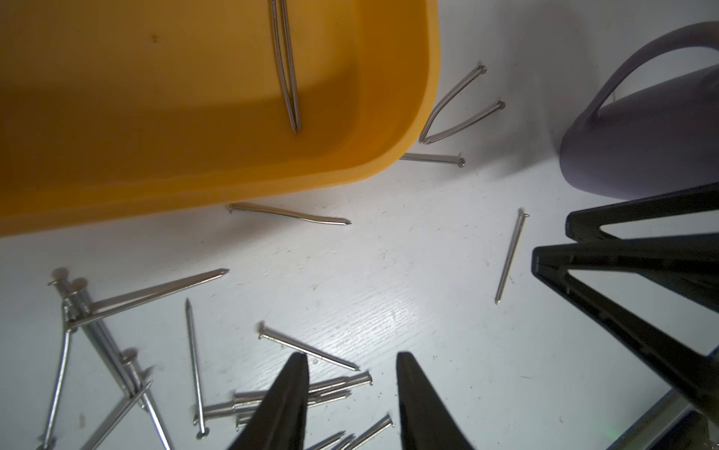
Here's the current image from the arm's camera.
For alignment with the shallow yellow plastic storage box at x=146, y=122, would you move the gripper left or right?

Left.

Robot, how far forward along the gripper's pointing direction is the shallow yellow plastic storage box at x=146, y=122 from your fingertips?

Estimated 76 mm.

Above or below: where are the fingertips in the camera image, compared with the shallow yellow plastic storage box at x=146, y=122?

In the camera image, the fingertips are below the shallow yellow plastic storage box at x=146, y=122.

